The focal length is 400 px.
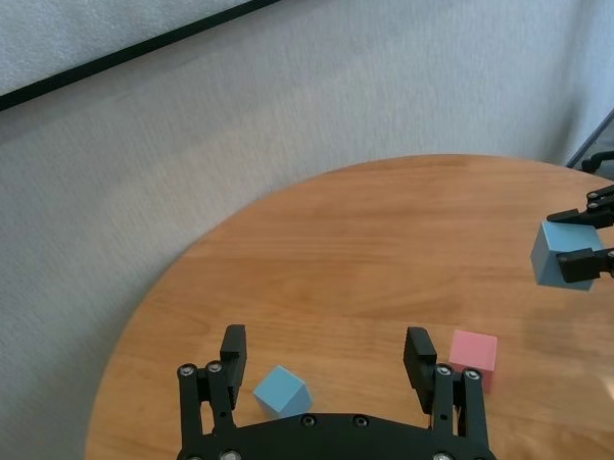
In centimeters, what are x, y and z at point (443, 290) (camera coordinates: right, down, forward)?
(12.9, 5.7, 38.0)

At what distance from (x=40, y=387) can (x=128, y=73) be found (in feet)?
1.221

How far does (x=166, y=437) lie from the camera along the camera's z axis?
32.1 centimetres

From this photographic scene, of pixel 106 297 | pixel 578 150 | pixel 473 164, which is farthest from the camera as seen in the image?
pixel 578 150

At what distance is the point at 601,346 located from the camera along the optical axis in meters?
0.301

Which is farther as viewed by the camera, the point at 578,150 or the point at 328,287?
the point at 578,150

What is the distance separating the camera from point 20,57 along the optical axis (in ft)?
1.118

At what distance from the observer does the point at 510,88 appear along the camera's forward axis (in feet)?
3.572

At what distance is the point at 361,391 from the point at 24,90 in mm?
387

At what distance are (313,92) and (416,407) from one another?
0.473 m

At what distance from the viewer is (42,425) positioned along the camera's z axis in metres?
0.470

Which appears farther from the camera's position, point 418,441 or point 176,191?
point 176,191

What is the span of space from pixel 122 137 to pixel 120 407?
280mm

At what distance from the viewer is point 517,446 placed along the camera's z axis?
26.0 centimetres

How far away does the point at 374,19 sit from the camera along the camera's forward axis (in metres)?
0.657

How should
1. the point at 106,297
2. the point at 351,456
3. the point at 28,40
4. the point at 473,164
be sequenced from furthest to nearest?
the point at 473,164
the point at 106,297
the point at 28,40
the point at 351,456

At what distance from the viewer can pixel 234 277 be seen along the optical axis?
0.464m

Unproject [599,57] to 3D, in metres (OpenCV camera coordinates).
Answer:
(1.116, -0.660, 1.547)

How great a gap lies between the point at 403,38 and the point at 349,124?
191 millimetres

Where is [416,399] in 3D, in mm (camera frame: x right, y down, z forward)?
(83, 128, 301)

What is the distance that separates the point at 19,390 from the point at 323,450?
0.488m

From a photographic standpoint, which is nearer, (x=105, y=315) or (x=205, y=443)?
(x=205, y=443)

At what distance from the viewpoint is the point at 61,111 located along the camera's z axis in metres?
0.394
